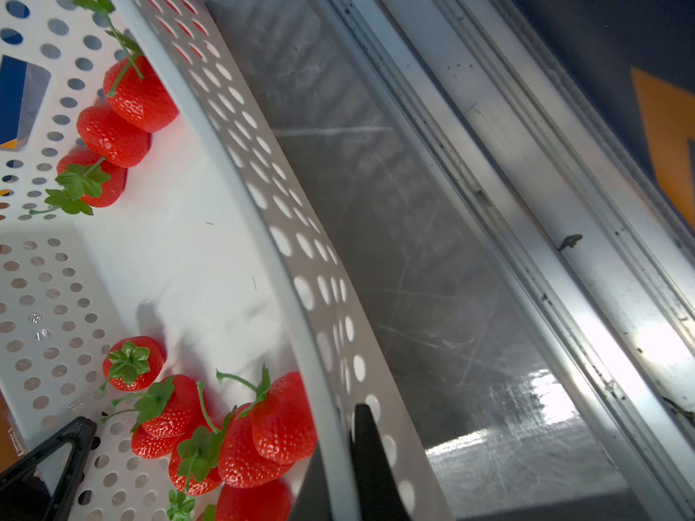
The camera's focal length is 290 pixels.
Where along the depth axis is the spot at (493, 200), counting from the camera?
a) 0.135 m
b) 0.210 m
a
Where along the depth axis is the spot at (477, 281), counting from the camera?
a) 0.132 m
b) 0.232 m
a
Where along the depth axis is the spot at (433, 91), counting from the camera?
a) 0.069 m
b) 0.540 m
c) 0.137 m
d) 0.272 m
c
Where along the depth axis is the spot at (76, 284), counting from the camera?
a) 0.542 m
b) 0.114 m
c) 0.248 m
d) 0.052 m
c
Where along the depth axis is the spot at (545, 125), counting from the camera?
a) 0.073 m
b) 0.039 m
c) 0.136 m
c
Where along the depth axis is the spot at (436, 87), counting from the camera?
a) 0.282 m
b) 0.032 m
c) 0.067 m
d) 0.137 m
d
